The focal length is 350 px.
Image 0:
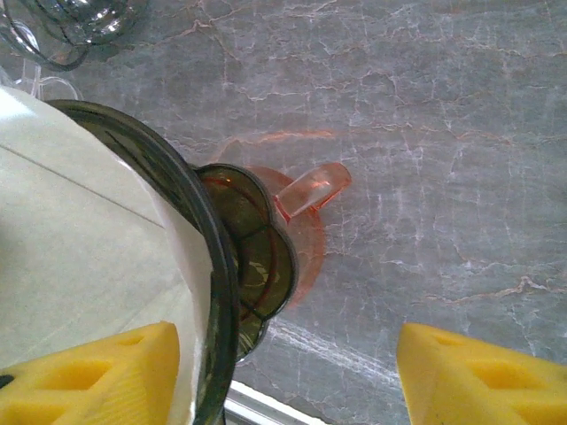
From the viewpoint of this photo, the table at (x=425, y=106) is twenty-three centimetres away.
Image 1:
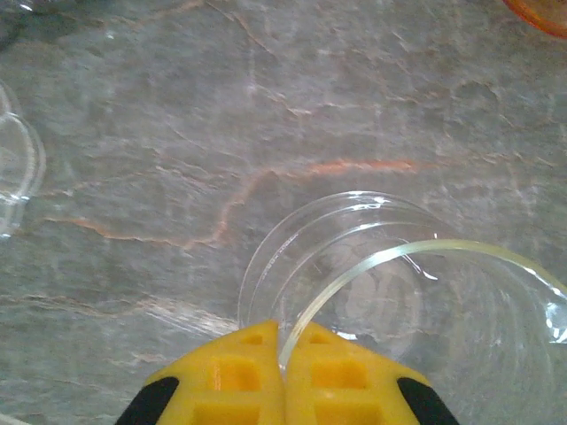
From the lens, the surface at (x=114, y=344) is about eighteen centimetres away.
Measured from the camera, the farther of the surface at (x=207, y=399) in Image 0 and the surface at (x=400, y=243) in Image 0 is the surface at (x=400, y=243) in Image 0.
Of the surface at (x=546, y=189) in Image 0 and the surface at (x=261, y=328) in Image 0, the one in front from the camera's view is the surface at (x=261, y=328) in Image 0.
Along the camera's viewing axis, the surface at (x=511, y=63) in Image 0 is twenty-two centimetres out.
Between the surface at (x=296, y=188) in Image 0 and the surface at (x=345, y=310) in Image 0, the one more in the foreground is the surface at (x=296, y=188) in Image 0.
